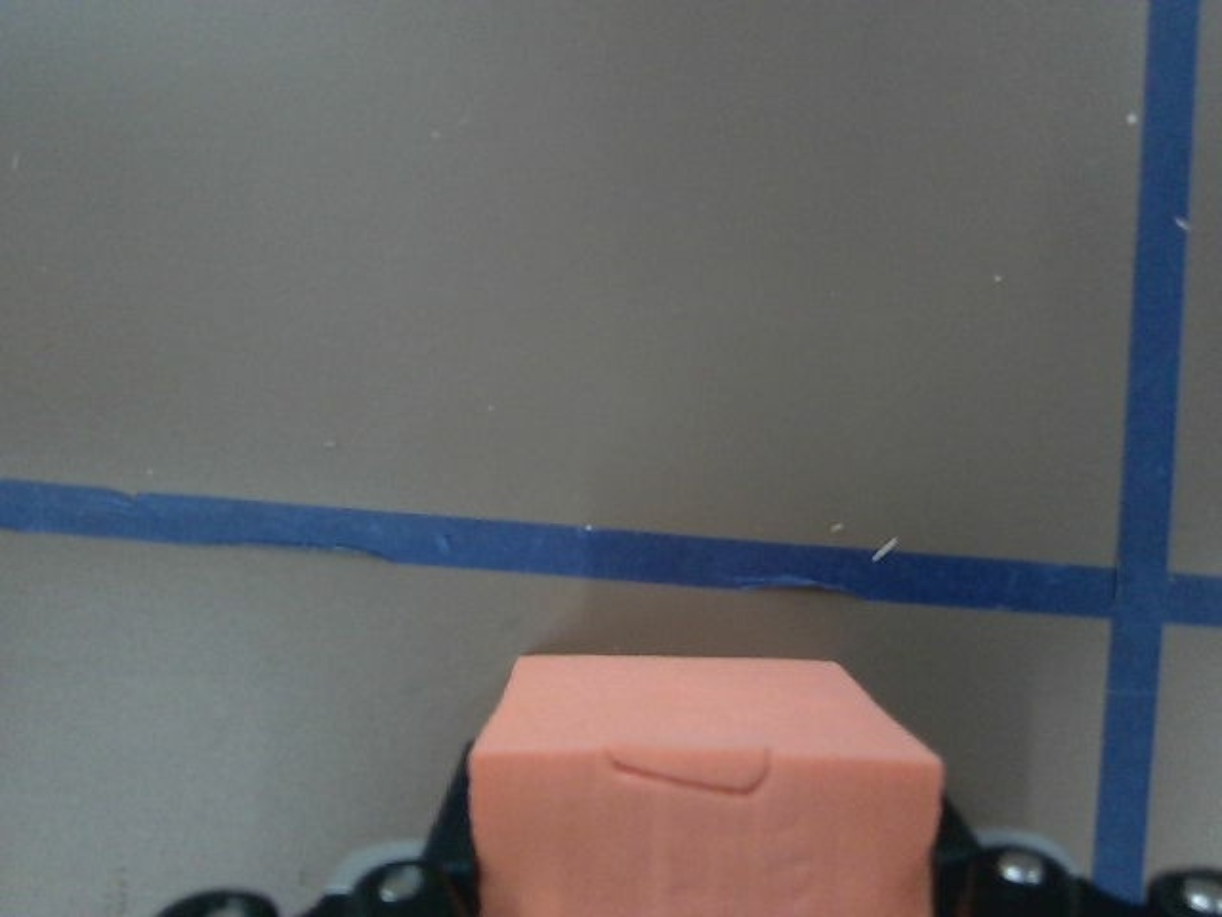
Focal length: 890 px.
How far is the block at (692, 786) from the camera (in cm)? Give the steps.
True span ≈ 5.9 cm
Edges: (470, 786), (940, 786)
Span in the image = 940 − 470 = 470 px
Distance = focal length × true span / span in the image = 890 × 5.9 / 470 = 11.2 cm
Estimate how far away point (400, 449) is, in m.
0.172
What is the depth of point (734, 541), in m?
0.171
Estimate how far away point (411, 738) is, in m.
0.172
